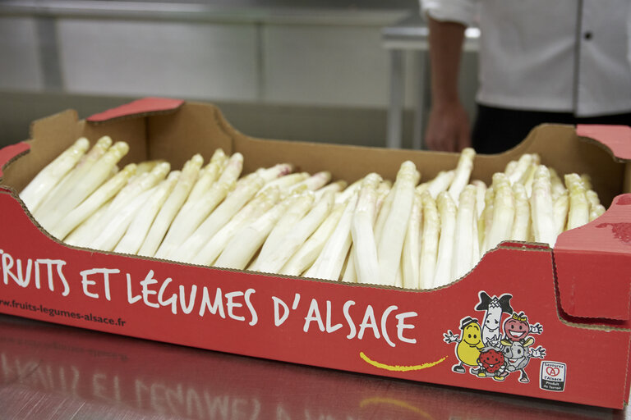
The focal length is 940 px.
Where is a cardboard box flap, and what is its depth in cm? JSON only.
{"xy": [138, 109], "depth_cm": 105.4}
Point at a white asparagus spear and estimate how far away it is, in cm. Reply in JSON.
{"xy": [397, 223], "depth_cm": 83.1}
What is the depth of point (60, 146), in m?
0.976
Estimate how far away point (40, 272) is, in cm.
80.2
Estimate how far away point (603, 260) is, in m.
0.689
